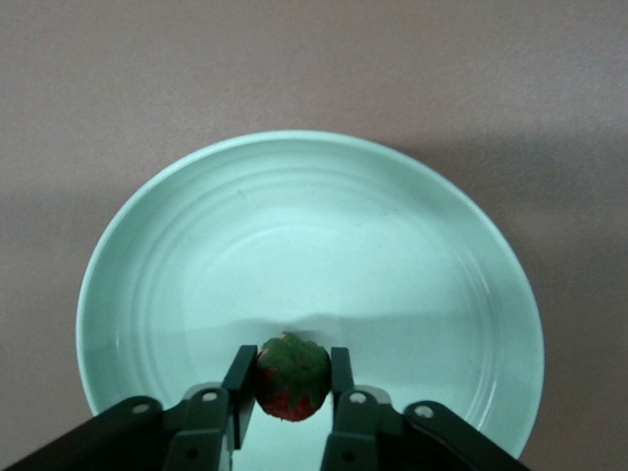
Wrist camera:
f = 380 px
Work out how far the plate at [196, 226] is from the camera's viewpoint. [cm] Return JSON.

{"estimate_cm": 17.1}

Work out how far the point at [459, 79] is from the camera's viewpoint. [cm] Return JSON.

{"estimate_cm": 15.6}

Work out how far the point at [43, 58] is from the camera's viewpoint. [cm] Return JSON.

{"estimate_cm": 16.9}

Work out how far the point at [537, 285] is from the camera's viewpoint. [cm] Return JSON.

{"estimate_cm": 17.0}

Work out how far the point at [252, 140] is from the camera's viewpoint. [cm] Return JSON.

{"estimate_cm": 14.3}

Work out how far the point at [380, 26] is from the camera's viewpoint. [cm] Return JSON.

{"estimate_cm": 15.5}

